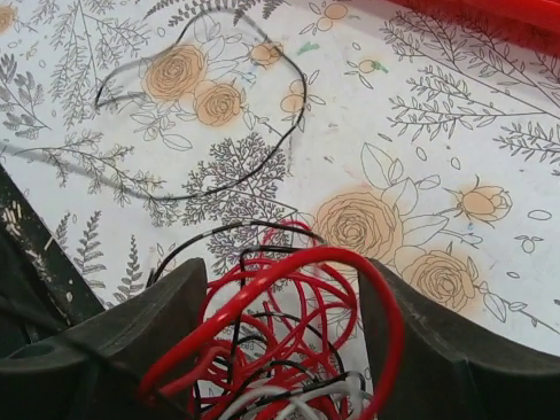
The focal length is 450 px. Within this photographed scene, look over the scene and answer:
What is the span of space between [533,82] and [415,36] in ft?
0.198

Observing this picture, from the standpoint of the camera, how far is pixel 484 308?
0.567ft

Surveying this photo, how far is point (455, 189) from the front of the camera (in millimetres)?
193

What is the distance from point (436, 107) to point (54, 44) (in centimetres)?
25.6

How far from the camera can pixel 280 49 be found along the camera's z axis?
248mm

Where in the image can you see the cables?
[284,373]

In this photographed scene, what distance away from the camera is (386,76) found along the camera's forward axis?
223 mm

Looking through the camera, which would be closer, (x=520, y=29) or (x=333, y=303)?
(x=333, y=303)

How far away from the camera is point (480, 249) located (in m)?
0.181

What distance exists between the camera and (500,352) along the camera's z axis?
0.238 ft

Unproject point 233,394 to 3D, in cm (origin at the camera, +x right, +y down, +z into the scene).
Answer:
(-1.7, 6.9, 16.8)

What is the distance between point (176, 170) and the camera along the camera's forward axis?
239 millimetres

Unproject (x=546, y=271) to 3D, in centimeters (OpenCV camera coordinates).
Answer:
(10.3, 2.4, 17.1)

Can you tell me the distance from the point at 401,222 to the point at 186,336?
11.2cm

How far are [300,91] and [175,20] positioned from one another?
0.106 meters

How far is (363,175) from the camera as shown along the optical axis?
0.208 metres

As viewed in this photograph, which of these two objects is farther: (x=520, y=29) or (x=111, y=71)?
(x=111, y=71)

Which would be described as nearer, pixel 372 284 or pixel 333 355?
pixel 372 284
